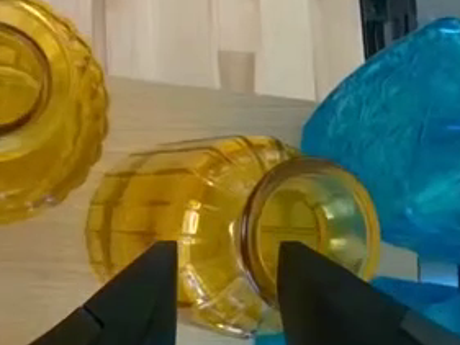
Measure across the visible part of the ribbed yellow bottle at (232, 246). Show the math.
Real size ≈ 4.7 cm
Edge pixels: (232, 136), (232, 334)
Size in the image = 334 - 136 = 198 px
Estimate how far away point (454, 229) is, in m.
0.160
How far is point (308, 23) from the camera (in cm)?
42.8
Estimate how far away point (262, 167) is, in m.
0.124
